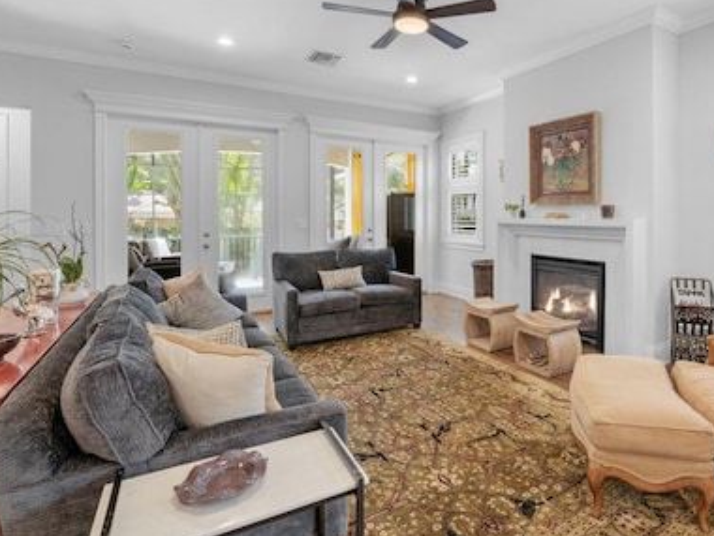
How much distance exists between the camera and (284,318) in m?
4.26

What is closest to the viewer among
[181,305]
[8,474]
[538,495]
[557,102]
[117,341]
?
[8,474]

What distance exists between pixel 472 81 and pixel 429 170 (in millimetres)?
1746

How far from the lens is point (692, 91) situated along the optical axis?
2.99 meters

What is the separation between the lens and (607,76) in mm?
3300

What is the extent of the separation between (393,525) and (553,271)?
9.61ft

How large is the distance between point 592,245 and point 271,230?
12.6ft

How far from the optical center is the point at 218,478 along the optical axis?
135cm

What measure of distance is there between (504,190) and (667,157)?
1778 mm

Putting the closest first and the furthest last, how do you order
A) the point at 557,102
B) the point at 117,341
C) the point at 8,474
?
the point at 8,474, the point at 117,341, the point at 557,102

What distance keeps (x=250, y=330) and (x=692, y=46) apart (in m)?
4.16

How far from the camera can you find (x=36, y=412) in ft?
4.73

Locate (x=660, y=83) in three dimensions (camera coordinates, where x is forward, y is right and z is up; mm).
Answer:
(2982, 2476, 1500)

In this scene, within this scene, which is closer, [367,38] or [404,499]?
[404,499]

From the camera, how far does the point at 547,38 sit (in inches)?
138

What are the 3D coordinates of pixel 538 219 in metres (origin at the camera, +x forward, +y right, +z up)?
(4.06, 1.85, 0.50)

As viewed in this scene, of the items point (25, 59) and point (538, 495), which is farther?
point (25, 59)

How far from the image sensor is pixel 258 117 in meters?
5.43

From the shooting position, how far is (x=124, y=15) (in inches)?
149

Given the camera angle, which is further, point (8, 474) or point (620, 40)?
point (620, 40)

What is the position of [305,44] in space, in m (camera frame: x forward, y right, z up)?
(4.10, -0.45, 2.16)

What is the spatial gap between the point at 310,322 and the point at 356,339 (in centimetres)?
48

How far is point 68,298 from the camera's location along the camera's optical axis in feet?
10.5
